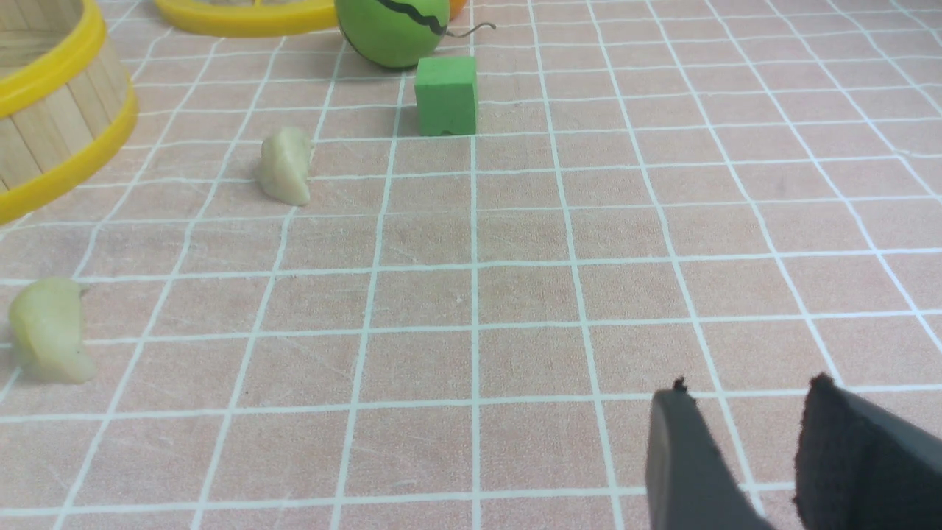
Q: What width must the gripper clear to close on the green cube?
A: approximately 0.036 metres
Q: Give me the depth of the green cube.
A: approximately 0.389 metres
